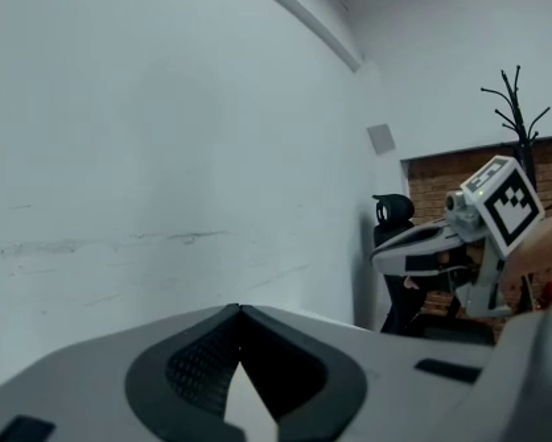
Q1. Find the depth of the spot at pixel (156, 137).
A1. approx. 33.7 cm

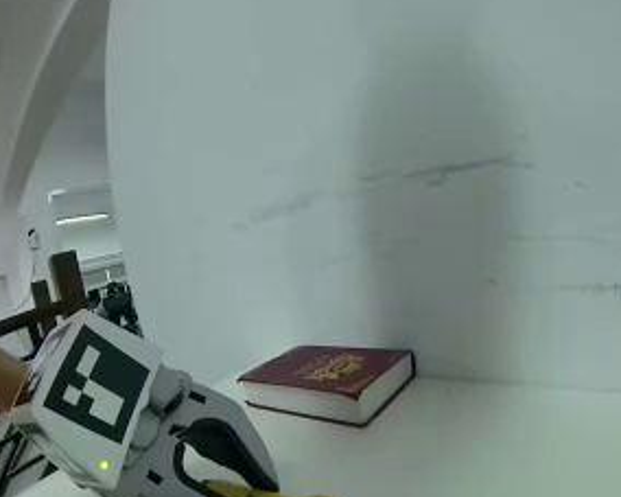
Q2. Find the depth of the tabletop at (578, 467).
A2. approx. 17.7 cm

